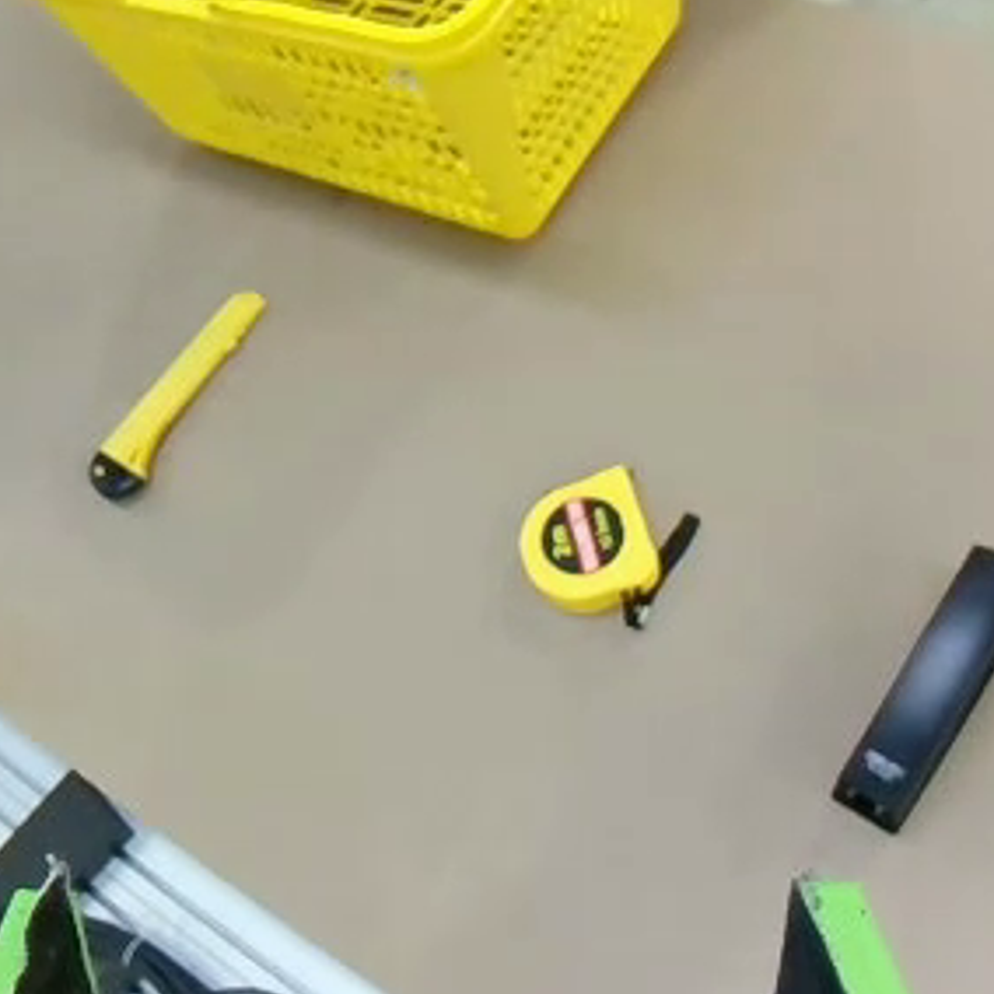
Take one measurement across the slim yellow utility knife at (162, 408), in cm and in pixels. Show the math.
Physical span ≈ 14.2 cm
Edge pixels: (103, 496), (238, 296)
Span in pixels = √((238 − 103)² + (496 − 296)²) = 241 px
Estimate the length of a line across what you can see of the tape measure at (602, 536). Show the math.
Physical span ≈ 6.4 cm
Edge pixels: (563, 608), (633, 483)
Span in pixels = √((633 − 563)² + (608 − 483)²) = 143 px
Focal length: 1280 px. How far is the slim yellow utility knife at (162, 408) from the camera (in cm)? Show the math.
Depth = focal length × physical span / span in pixels = 1280 × 14.2 / 241 = 75.4 cm
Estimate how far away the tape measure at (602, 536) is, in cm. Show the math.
Depth = focal length × physical span / span in pixels = 1280 × 6.4 / 143 = 57.3 cm
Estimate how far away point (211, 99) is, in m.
0.680
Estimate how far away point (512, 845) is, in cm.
55.9
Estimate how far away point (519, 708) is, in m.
0.586
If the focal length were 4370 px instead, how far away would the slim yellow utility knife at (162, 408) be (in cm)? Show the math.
Depth = focal length × physical span / span in pixels = 4370 × 14.2 / 241 = 257.5 cm
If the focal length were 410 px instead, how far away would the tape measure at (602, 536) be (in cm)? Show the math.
Depth = focal length × physical span / span in pixels = 410 × 6.4 / 143 = 18.3 cm
